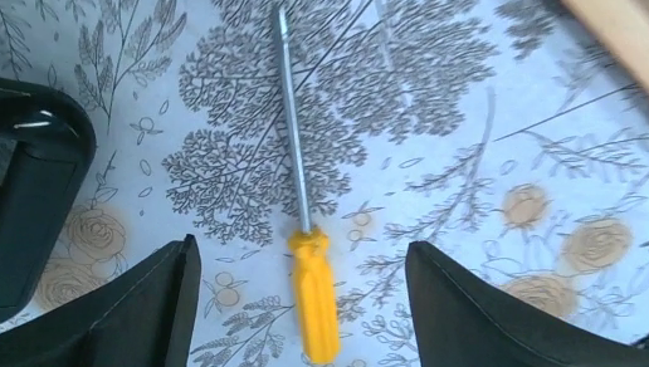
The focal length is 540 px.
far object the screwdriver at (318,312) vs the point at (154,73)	the screwdriver at (318,312)
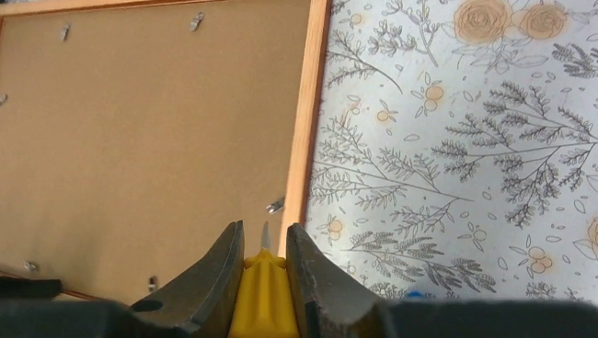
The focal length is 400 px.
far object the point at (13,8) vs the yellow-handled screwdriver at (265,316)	the point at (13,8)
